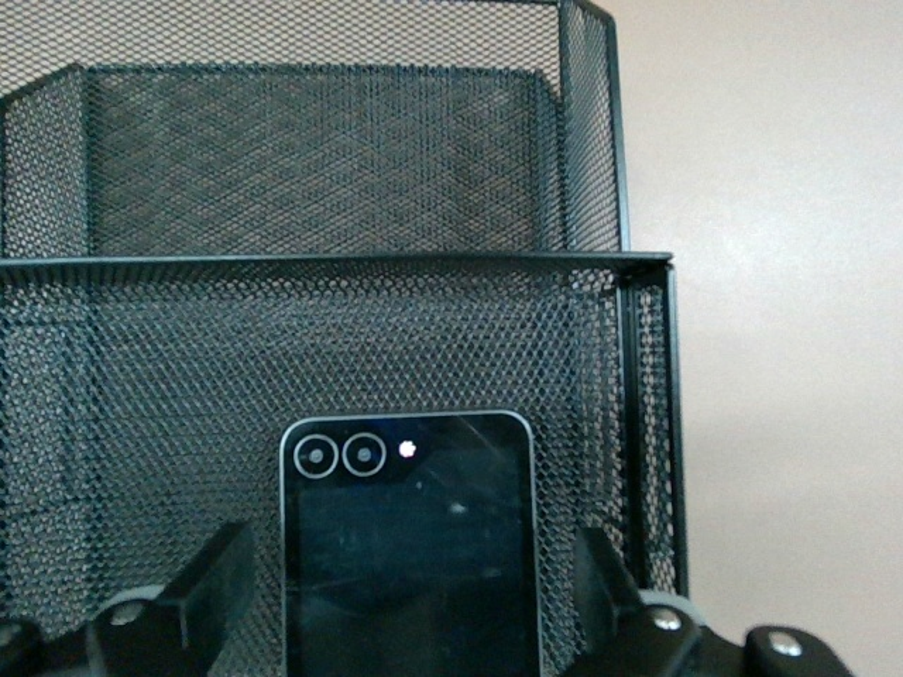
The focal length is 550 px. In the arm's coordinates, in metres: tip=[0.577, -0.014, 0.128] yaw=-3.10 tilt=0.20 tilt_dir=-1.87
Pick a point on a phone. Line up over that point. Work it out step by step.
Phone: at (409, 515)
Spot straight below the gripper: (419, 539)
Gap right in the image ≈ -0.003 m
Gap up in the image ≈ 0.009 m
Image right, in the arm's axes = (cos(yaw), sin(yaw)) = (cos(-3.10), sin(-3.10)) = (-0.999, -0.042)
Image up, in the arm's axes = (-sin(yaw), cos(yaw)) = (0.042, -0.999)
Move = gap right × image right + gap up × image up = -0.003 × (-0.999, -0.042) + 0.009 × (0.042, -0.999) = (0.003, -0.009) m
Goal = tip + move = (0.577, -0.014) + (0.003, -0.009) = (0.580, -0.023) m
Length of the move = √(0.003² + (-0.009)²) = 0.009 m
Lined up before the move (within 0.02 m)? 0.009 < 0.02, so yes
